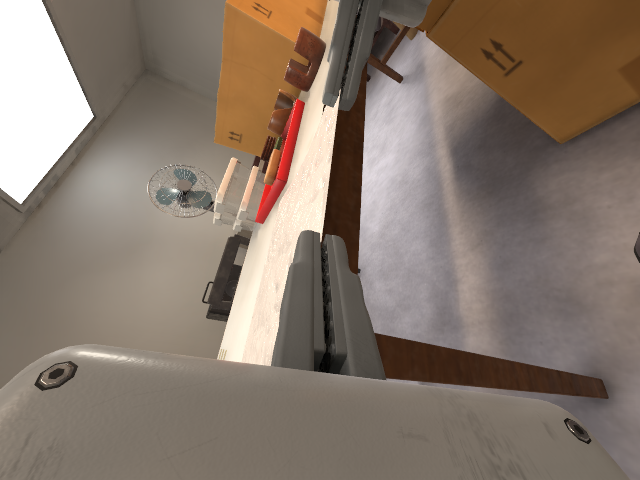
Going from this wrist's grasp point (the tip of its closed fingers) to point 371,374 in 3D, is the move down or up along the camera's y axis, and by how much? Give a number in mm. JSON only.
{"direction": "down", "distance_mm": 38}

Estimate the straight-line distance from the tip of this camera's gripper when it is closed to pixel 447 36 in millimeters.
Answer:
645

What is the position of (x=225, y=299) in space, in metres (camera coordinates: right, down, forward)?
(-0.826, 0.520, 2.057)

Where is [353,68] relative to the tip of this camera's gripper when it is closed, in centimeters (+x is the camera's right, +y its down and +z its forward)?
(2.6, -12.1, 2.5)

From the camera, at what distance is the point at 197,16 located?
2.940 m

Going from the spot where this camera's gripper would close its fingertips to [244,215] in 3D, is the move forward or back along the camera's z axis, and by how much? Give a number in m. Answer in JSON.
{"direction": "forward", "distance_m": 0.527}

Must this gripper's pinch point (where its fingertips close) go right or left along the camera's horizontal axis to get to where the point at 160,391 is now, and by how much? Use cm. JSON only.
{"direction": "left", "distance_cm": 2.3}

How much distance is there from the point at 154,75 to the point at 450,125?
4465 mm

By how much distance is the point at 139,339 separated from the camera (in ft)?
7.972

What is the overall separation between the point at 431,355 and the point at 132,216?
3.466 metres

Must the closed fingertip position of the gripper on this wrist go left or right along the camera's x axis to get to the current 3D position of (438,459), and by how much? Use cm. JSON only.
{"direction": "right", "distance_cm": 2.0}

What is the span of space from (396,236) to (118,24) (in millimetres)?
4016

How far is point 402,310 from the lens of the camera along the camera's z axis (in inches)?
43.22

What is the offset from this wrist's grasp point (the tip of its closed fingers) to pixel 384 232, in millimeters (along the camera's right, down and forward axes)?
(387, -41, 1262)

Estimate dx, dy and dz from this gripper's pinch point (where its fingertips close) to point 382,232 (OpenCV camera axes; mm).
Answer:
(380, -42, 1280)

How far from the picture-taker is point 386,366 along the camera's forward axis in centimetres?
28.8

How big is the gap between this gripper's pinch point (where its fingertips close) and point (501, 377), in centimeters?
42.8

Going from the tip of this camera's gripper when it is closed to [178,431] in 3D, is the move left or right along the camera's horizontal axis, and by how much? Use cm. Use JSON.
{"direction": "left", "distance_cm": 1.9}

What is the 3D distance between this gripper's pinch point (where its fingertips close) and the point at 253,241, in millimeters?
618

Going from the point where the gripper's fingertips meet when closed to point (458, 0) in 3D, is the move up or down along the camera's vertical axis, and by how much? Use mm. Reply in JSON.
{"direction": "up", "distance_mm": 472}
